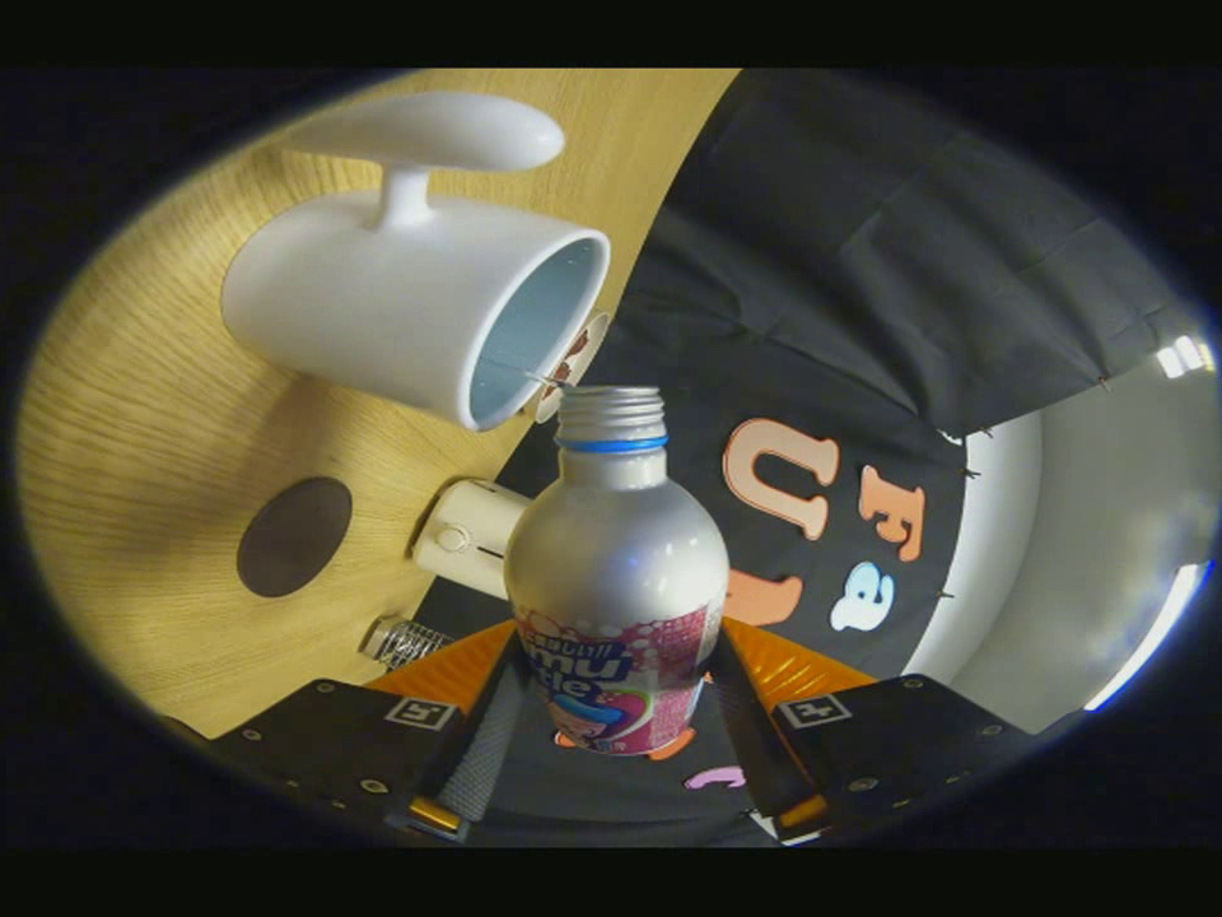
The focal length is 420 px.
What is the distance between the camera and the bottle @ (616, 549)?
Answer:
Around 9.4 centimeters
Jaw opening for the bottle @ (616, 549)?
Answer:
Around 5.9 centimeters
